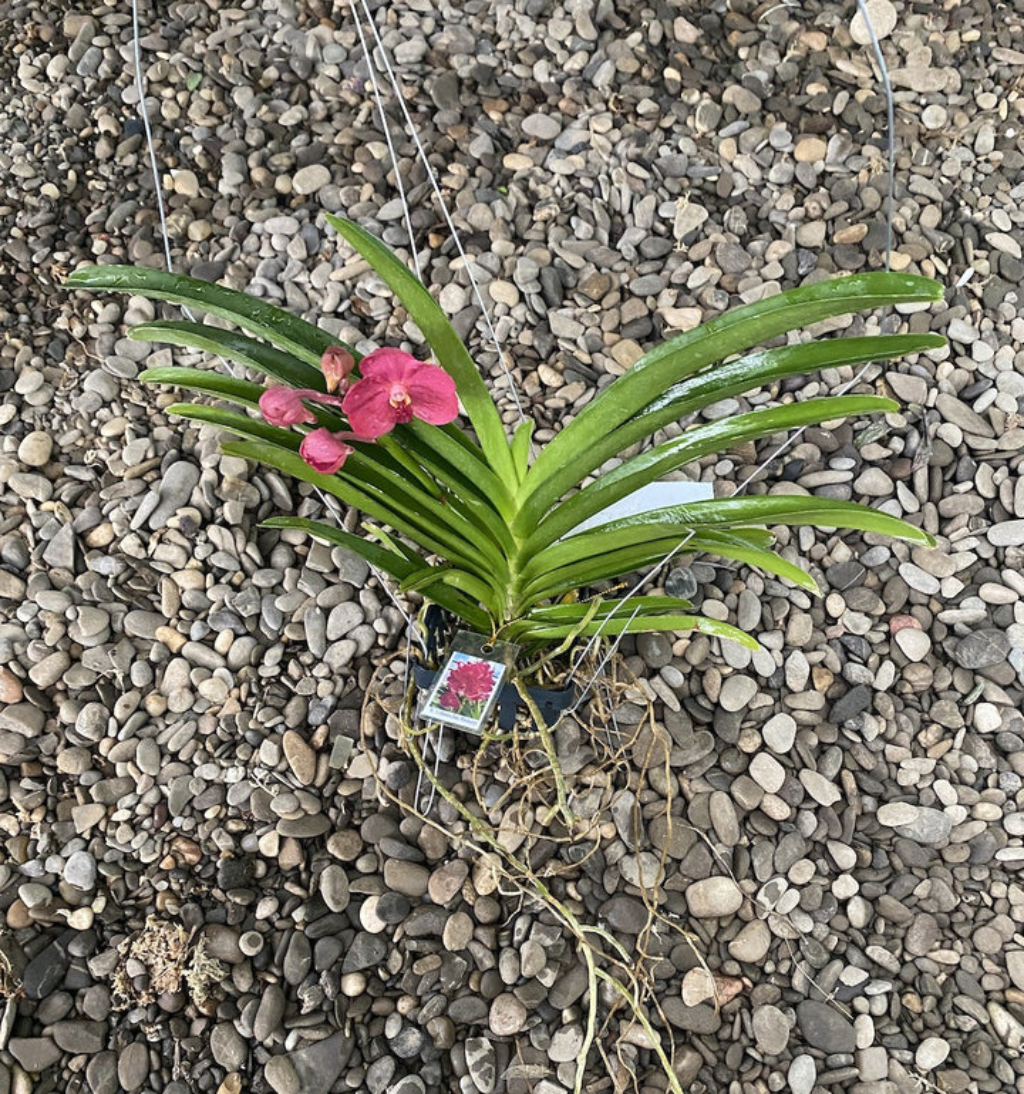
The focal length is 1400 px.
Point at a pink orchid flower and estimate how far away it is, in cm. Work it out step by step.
Pixel: (398, 393)
Edges: (344, 399), (454, 389)
Size in pixels = sqrt((454 - 344)^2 + (399 - 389)^2) = 110 px
Actual size: about 5.9 cm
Depth = focal length * actual size / size in pixels = 1400 * 5.9 / 110 = 75.1 cm
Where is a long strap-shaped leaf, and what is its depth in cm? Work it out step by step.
Pixel: (718, 349)
Edges: (522, 485), (932, 280)
Size in pixels = sqrt((932 - 522)^2 + (485 - 280)^2) = 458 px
Actual size: about 26.6 cm
Depth = focal length * actual size / size in pixels = 1400 * 26.6 / 458 = 81.3 cm
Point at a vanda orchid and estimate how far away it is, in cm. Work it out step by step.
Pixel: (494, 478)
Edges: (145, 379), (928, 542)
Size in pixels = sqrt((928 - 145)^2 + (542 - 379)^2) = 800 px
Actual size: about 49.0 cm
Depth = focal length * actual size / size in pixels = 1400 * 49.0 / 800 = 85.8 cm
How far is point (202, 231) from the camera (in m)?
1.25
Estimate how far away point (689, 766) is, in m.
1.01
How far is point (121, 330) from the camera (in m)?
1.20
